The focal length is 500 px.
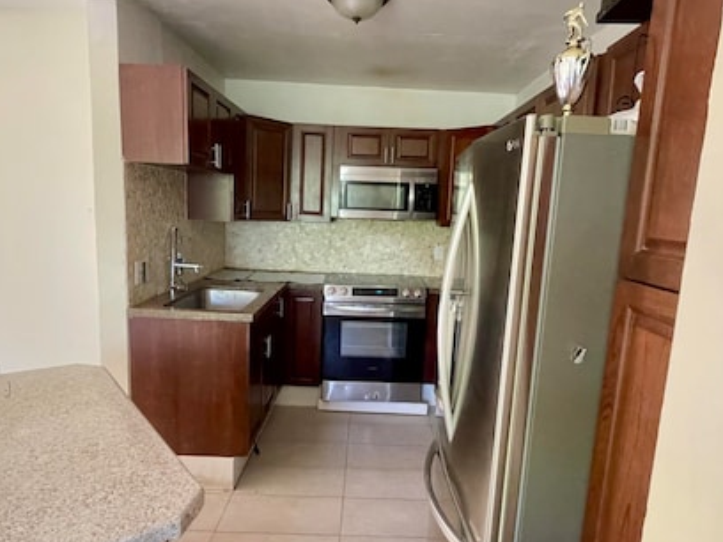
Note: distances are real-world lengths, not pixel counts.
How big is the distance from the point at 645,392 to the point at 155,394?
7.65 ft

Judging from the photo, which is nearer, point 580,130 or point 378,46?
point 580,130

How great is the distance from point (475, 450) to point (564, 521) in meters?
0.27

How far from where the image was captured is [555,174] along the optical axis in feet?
3.58

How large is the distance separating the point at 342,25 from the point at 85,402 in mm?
2331

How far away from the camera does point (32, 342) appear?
298 cm

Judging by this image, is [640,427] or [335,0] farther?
[335,0]

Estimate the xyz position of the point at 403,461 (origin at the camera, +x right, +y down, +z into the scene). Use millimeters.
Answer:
(255, 1152, 2975)

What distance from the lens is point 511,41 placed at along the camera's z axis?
287cm

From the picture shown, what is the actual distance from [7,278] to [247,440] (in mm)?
1708

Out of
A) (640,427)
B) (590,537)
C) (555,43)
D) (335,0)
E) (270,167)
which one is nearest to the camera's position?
(640,427)

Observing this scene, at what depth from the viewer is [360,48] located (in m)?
3.13

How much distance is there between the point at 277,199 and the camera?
3.72 meters

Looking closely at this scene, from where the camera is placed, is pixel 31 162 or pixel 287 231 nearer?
pixel 31 162

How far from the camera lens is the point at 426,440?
10.7 feet

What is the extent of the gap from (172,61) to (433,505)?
2.80 meters

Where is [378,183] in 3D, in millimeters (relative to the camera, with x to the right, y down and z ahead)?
(130, -644, 3695)

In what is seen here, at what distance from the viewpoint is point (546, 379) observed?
1.14 metres

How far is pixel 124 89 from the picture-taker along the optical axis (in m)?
2.42

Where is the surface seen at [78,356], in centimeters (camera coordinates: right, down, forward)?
(-167, 51, 299)

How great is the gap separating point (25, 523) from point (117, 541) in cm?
16

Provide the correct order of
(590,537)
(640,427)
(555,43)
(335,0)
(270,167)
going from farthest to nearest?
(270,167) → (555,43) → (335,0) → (590,537) → (640,427)

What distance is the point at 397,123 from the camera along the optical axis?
13.3 ft
